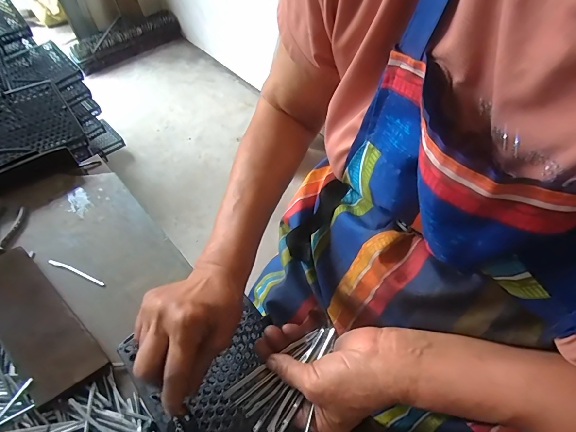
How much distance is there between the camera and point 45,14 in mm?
2127

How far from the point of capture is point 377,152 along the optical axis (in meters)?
0.26

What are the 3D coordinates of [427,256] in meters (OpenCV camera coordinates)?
(0.118, 0.035, 0.289)

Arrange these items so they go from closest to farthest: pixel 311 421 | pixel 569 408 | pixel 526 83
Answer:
pixel 526 83, pixel 569 408, pixel 311 421

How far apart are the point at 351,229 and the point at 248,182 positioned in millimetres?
118

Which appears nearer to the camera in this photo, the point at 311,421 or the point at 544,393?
the point at 544,393

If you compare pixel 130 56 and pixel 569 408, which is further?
pixel 130 56

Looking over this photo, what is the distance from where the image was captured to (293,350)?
0.32 m

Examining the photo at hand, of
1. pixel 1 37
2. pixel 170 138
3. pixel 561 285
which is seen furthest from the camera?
pixel 170 138

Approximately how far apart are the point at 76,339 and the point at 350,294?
1.190 feet

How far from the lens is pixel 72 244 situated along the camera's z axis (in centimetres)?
53.4

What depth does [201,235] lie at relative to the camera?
1.15 meters

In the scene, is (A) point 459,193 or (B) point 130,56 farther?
(B) point 130,56

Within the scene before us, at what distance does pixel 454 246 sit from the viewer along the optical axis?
0.20 m

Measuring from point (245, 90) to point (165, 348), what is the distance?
154.0 cm

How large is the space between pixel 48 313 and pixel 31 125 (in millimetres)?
414

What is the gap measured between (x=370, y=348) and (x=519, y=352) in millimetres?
106

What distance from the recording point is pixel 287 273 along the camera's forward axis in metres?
0.45

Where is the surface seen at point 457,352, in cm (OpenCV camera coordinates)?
(12.9, 10.4, 25.8)

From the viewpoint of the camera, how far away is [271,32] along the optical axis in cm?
177.8

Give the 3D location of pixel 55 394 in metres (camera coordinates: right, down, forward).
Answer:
(-0.273, 0.209, 0.375)

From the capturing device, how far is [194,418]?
0.32 metres

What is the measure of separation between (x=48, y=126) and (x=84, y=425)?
22.86 inches
